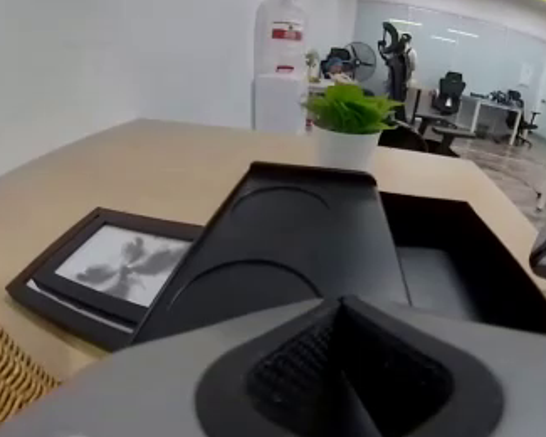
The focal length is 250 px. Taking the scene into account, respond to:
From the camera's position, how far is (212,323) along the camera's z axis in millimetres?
127

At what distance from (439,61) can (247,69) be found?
3.87m

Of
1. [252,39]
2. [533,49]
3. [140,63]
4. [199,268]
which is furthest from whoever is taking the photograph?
[533,49]

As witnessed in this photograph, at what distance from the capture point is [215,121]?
3.865 ft

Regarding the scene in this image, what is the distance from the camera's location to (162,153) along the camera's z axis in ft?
1.65

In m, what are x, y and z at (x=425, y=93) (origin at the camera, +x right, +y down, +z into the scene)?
(2.593, -2.149, 3.483)

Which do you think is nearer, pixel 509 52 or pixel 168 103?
pixel 168 103

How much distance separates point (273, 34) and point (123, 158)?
3.911 feet

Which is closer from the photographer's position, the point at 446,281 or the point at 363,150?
the point at 446,281

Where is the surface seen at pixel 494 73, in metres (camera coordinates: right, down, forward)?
(3.667, -2.400, 2.760)

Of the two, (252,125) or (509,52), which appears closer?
(252,125)

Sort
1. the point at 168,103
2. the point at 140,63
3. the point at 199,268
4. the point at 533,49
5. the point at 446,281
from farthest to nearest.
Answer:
the point at 533,49 → the point at 168,103 → the point at 140,63 → the point at 446,281 → the point at 199,268

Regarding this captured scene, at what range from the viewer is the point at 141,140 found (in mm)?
574

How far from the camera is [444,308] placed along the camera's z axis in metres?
0.19

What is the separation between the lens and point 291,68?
134.5 centimetres

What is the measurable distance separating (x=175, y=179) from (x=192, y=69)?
0.76 m

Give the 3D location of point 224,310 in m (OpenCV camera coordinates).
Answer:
(-0.026, 0.048, 0.134)

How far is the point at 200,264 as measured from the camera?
0.527ft

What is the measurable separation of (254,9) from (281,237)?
1.52 meters

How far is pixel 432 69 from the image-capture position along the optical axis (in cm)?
324.3

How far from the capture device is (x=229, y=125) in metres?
1.29

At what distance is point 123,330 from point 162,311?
0.266 feet

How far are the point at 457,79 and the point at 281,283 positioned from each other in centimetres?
476.0
